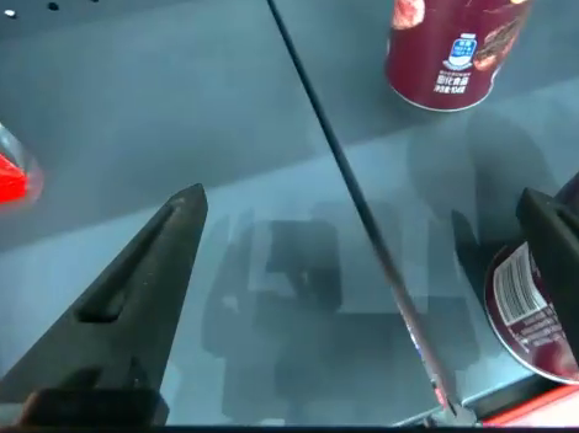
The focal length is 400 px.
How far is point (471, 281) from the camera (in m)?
0.190
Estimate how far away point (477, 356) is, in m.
0.174
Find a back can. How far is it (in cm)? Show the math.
Location: (446, 52)
Edges: (388, 51), (509, 51)
Apparent size = 509 − 388 = 121 px
Real size ≈ 6.3 cm
Depth = focal length × real size ÷ apparent size = 400 × 6.3 ÷ 121 = 20.8 cm
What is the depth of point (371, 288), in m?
0.188
